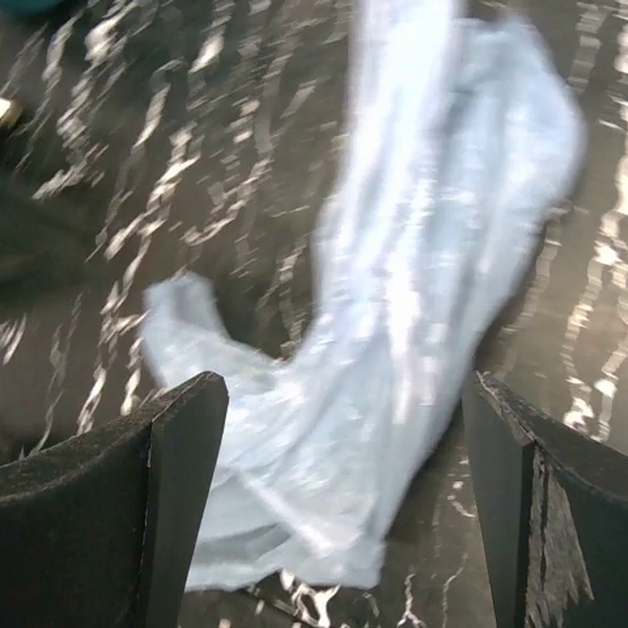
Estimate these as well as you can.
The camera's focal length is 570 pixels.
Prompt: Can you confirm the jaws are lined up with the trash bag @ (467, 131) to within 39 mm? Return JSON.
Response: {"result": false}

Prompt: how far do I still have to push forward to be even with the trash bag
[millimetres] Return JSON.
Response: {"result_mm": 168}

